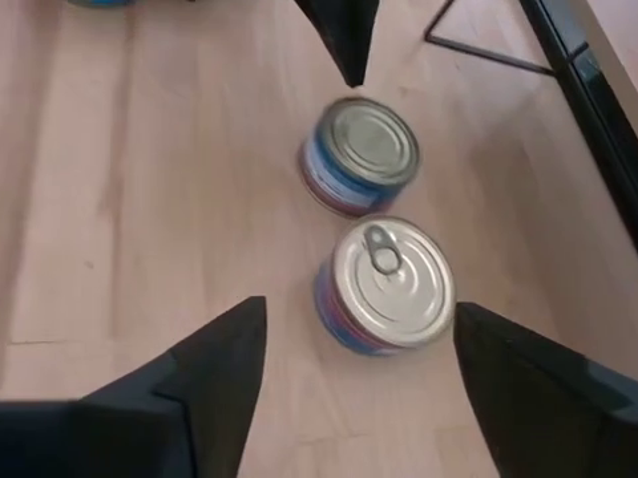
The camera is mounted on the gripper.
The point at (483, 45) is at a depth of 0.512 m.
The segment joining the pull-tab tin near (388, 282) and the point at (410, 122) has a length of 0.197 m.
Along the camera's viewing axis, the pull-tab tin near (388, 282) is 0.260 m out.
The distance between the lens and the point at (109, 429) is 0.040 m.
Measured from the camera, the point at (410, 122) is 0.397 m away.
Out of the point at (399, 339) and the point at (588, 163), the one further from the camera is the point at (588, 163).
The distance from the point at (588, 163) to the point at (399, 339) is 0.384 m.
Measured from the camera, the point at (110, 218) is 0.256 m away.
